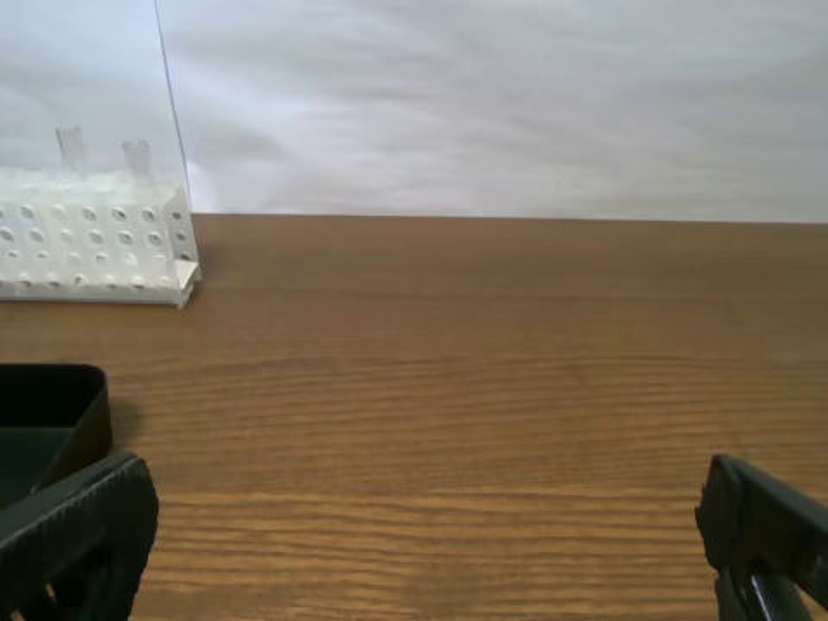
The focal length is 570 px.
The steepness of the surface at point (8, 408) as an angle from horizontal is 82 degrees.
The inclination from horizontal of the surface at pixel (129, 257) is 90 degrees.
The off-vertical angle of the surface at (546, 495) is 90 degrees.
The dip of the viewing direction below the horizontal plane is 32 degrees.
